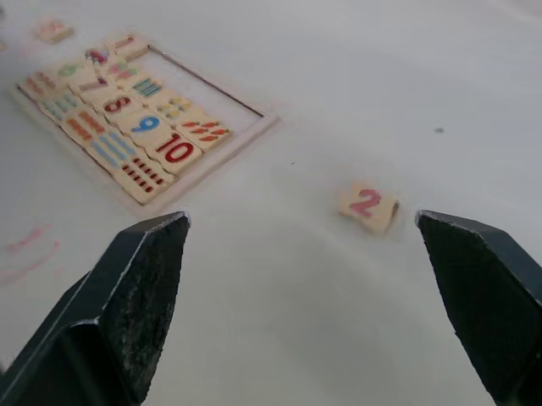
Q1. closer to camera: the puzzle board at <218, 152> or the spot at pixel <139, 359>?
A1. The spot at pixel <139, 359>.

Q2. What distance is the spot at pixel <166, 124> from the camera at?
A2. 248 mm.

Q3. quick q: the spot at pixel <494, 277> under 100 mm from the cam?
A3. Yes.

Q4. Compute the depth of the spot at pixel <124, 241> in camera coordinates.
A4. 71 mm.

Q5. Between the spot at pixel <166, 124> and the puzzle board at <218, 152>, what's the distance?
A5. 49 mm.

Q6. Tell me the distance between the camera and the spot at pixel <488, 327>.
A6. 69 mm.

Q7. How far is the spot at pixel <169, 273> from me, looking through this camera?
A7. 84 mm.

